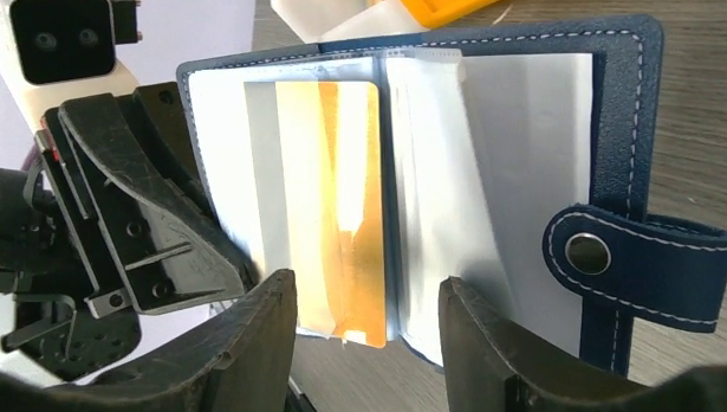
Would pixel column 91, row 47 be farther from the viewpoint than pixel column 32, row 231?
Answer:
no
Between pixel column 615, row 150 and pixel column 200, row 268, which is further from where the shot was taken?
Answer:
pixel column 200, row 268
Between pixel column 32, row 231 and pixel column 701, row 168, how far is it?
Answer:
32.7 cm
